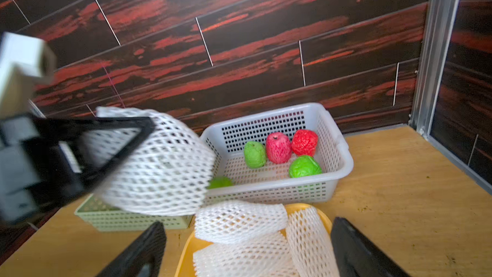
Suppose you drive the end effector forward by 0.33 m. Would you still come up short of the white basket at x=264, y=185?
No
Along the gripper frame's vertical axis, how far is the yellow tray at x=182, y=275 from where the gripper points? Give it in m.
0.233 m down
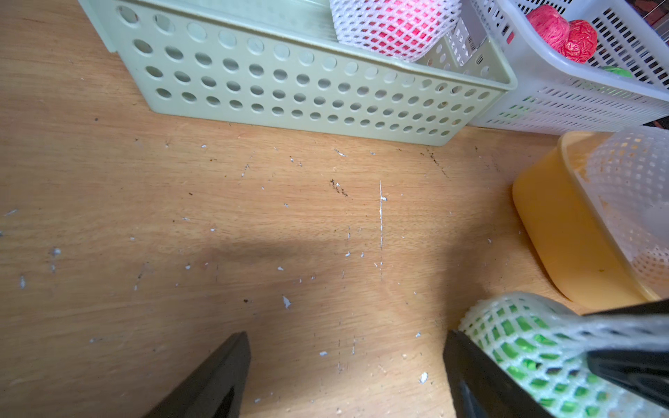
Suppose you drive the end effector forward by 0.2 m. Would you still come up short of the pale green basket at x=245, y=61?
No
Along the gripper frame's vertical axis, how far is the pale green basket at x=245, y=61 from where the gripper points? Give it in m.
0.100 m up
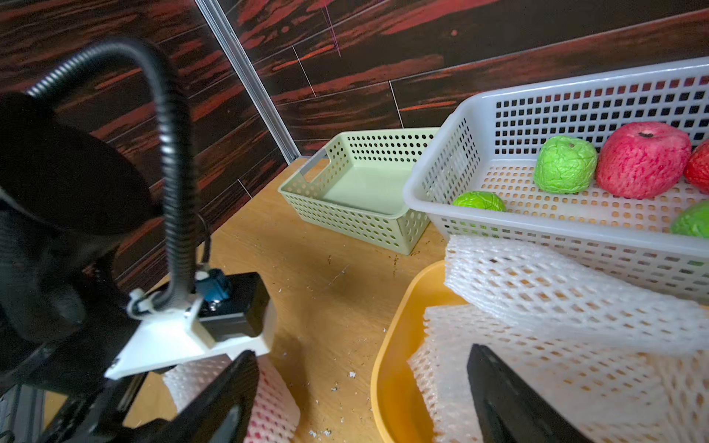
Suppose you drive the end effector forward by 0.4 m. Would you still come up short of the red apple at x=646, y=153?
No
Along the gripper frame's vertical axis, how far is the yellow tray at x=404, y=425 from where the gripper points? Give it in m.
0.141 m down
